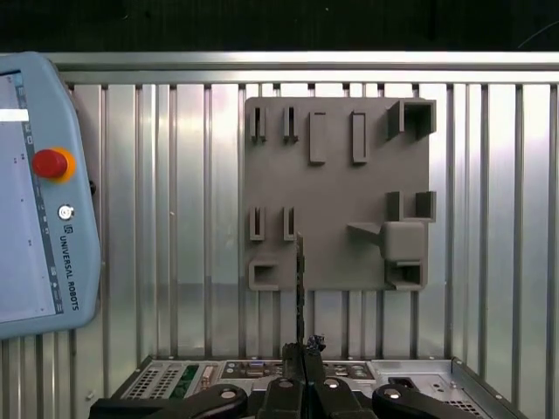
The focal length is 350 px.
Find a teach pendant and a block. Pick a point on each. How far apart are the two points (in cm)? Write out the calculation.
Teach pendant: pixel (44, 192), depth ≈ 35.8 cm
Block: pixel (336, 147), depth ≈ 38.5 cm
Offset across the image ≈ 31.4 cm
Depth offset = 38.5 - 35.8 = 2.7 cm
Total distance = √(offset across the image² + depth offset²) = √(31.4² + 2.7²) = 31.5 cm
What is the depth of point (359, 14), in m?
1.18
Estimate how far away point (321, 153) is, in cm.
37.6
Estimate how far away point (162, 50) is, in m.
1.18
